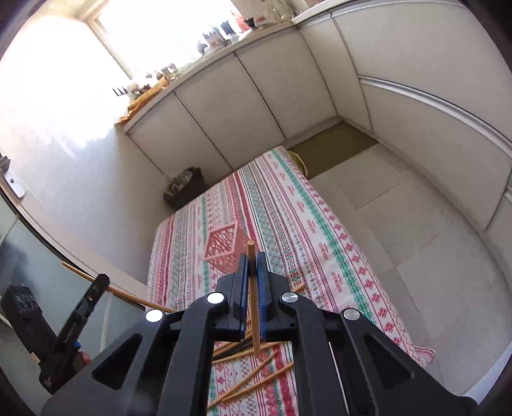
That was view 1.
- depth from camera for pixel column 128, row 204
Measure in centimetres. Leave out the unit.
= 81.5
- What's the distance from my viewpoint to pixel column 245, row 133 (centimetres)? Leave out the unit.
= 113.5
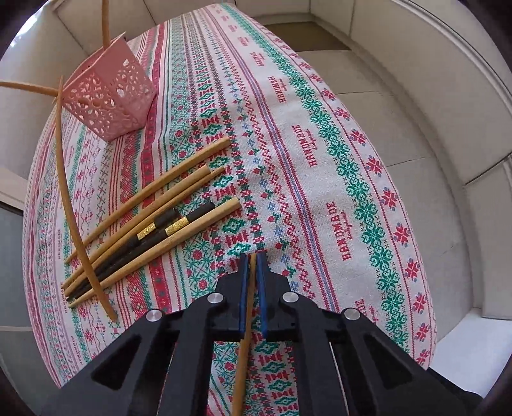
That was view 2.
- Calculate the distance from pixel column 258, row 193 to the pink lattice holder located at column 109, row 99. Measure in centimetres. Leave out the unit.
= 17.4
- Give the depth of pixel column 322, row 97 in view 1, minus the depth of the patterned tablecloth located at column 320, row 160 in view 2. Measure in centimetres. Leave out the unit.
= 88.9
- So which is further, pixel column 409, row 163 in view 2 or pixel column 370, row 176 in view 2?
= pixel column 409, row 163 in view 2
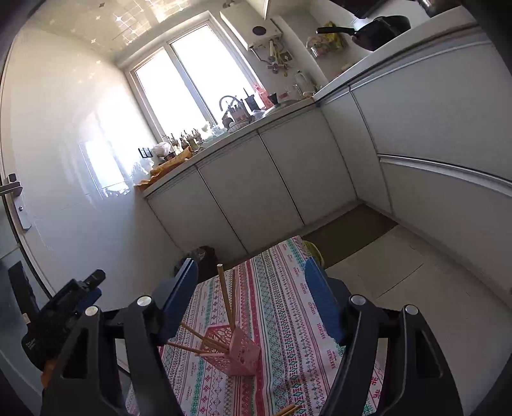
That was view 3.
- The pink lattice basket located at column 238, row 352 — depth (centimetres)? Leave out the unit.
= 28.0
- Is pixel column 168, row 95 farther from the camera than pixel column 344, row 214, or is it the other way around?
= pixel column 168, row 95
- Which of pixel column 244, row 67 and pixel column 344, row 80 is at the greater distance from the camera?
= pixel column 244, row 67
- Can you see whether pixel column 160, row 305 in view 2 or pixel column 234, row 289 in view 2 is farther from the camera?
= pixel column 160, row 305 in view 2
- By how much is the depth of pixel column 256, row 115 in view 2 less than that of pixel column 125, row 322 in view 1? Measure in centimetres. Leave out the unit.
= 26.1
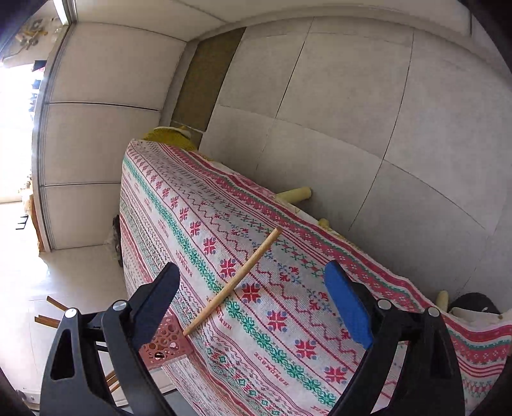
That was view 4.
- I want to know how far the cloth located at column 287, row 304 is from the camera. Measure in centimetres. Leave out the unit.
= 11.6
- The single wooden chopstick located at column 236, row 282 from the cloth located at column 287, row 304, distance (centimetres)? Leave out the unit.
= 4.1
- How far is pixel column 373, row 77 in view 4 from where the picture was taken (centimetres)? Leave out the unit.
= 28.9
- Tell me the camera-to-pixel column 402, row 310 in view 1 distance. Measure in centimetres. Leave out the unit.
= 41.0
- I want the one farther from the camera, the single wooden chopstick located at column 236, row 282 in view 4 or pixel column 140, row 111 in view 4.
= pixel column 140, row 111 in view 4
